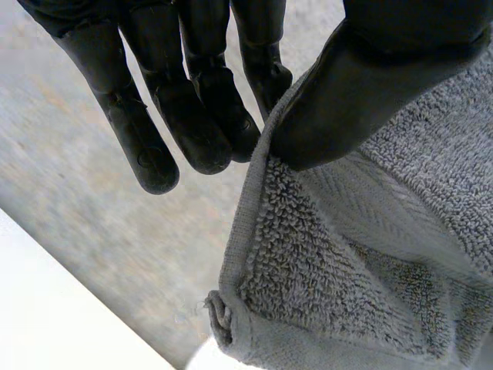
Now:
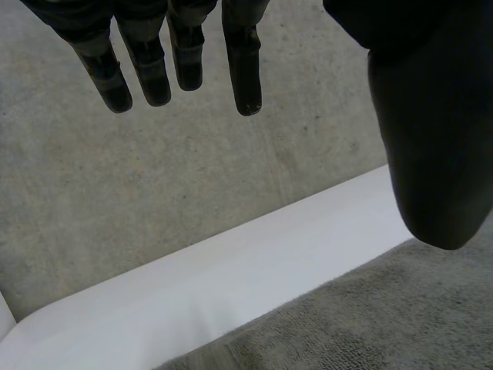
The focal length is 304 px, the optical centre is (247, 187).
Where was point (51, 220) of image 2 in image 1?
[170, 285]
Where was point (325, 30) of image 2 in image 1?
[314, 28]
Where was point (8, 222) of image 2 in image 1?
[141, 300]
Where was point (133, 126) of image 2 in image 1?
[198, 184]
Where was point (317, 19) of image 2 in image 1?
[304, 22]
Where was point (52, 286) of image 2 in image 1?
[193, 336]
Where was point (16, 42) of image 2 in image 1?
[89, 161]
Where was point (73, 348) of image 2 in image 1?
out of view
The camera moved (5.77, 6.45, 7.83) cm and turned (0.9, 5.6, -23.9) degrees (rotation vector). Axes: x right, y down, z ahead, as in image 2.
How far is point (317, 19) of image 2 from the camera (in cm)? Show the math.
Match in image 1: (304, 22)
Lens distortion: small
With the camera's turn undone = (304, 22) rotated by (-0.9, -5.6, 23.9) degrees = (333, 62)
Shift in y = 62 − 19 = 43 px
Pixels from centre = 62 − 187 = -125 px
Depth = (focal length × move down − pixels from centre × move ahead) / shift = (304 × 6.45 − (-125) × 7.83) / 43 = (1960.8 − (-978.75)) / 43 = 2939.55 / 43 = 68.4 cm
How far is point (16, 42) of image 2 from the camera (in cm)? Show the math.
Match in image 1: (89, 161)
Lens distortion: small
With the camera's turn undone = (89, 161) rotated by (-0.9, -5.6, 23.9) degrees = (76, 93)
Shift in x = 76 − 16 = 60 px
Pixels from centre = 76 − 247 = -171 px
Depth = (focal length × move right − pixels from centre × move ahead) / shift = (304 × 5.77 − (-171) × 7.83) / 60 = (1754.08 − (-1338.93)) / 60 = 3093.01 / 60 = 51.6 cm
